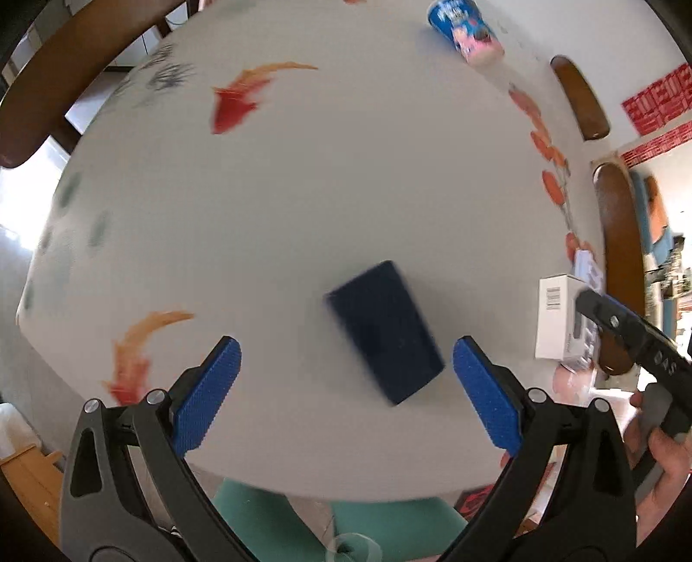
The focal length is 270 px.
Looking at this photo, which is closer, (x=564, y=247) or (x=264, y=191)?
(x=264, y=191)

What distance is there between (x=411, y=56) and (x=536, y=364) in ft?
1.444

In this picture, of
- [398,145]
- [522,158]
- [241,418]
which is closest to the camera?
[241,418]

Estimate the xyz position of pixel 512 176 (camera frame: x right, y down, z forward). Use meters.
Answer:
(0.215, -0.123, 0.283)

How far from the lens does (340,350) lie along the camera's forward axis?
0.184 metres

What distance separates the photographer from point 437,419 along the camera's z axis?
0.197m

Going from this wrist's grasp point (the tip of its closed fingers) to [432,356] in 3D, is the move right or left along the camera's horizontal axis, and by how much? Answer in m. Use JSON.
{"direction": "right", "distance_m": 0.065}

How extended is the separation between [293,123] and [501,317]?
274 millimetres

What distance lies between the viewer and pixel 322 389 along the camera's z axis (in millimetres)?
175

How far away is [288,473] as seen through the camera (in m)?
0.154

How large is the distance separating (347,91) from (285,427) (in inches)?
12.06

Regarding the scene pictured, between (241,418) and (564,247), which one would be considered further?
(564,247)

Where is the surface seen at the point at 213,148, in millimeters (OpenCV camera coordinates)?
(-112, -99, 178)

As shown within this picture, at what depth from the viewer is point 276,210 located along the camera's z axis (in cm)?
18.7

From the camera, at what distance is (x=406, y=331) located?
0.187 m

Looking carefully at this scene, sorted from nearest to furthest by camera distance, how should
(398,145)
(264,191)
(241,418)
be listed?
1. (241,418)
2. (264,191)
3. (398,145)

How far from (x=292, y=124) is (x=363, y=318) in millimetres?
173

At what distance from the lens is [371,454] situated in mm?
175

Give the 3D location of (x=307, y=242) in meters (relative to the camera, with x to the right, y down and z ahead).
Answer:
(-0.031, -0.019, 0.190)

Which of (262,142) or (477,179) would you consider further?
(477,179)

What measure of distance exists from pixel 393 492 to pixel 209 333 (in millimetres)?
210

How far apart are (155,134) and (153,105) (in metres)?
0.043

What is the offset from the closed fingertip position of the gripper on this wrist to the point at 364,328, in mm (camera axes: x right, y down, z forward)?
(10, 7, 48)

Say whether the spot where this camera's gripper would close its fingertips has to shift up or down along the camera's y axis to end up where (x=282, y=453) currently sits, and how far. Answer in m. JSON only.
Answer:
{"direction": "down", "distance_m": 0.103}

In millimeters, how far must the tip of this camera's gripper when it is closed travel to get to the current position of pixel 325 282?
66

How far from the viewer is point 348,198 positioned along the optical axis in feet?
0.674

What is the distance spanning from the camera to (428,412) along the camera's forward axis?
196 mm
